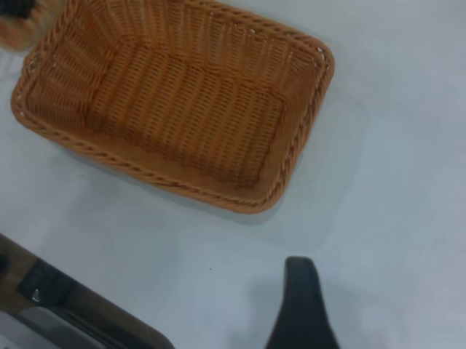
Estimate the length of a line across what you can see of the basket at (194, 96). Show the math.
True size: about 28.3 cm
Edges: (43, 38), (306, 138)
Size in the image = sqrt((306 - 43)^2 + (138 - 38)^2) = 281 px
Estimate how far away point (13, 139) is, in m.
0.536
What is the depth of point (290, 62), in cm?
48.7
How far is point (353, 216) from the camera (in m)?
0.505
